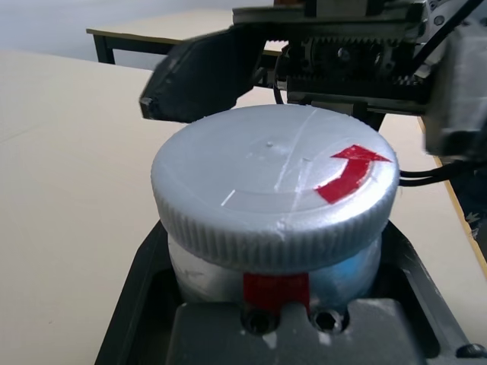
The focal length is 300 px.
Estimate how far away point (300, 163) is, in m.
0.072
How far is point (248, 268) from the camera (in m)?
0.060
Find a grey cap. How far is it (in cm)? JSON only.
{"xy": [268, 189], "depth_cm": 6.6}
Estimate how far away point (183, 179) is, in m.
0.070
